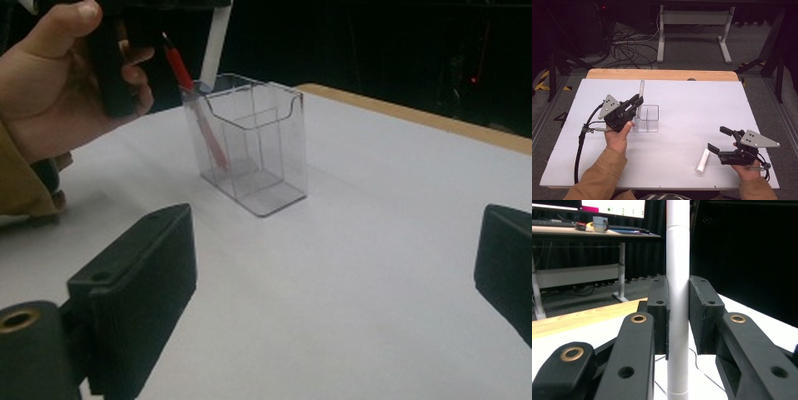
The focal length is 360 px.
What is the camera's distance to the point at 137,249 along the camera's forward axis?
74mm

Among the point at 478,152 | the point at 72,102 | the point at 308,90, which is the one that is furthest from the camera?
the point at 308,90

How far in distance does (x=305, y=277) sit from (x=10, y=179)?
0.259 m

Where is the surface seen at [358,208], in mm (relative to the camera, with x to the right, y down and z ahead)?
(87, 9, 333)

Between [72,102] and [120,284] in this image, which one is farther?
[72,102]

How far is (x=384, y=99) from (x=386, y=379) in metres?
1.675

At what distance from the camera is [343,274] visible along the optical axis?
26.3 cm

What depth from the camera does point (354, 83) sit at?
65.71 inches

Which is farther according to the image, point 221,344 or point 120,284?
point 221,344

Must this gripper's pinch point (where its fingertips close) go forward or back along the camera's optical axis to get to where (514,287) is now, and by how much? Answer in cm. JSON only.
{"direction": "back", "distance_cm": 3.1}

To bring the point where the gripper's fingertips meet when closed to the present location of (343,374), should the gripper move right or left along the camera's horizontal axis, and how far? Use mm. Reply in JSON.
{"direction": "right", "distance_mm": 24}

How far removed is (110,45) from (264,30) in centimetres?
120.3

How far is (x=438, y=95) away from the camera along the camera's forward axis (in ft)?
5.246

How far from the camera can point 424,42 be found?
1.511 metres

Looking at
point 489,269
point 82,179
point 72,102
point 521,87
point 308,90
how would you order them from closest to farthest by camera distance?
point 489,269 < point 72,102 < point 82,179 < point 308,90 < point 521,87

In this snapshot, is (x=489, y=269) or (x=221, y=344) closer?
(x=489, y=269)

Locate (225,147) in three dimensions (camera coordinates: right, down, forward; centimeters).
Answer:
(-3.6, -4.7, 33.1)

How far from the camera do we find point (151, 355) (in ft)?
0.248

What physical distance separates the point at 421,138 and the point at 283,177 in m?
0.228

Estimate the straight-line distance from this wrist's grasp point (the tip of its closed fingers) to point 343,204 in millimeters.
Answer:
239

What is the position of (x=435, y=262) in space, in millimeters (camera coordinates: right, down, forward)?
(128, 47, 262)

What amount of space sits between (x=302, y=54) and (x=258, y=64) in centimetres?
21.9

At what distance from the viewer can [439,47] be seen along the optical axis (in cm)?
150.0

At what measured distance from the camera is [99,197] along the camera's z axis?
399mm

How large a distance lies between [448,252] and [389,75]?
1.544 meters

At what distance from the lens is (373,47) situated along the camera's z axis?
158.1 centimetres

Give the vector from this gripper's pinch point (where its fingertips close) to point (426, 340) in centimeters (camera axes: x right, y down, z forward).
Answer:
(7.7, 7.8, 9.6)
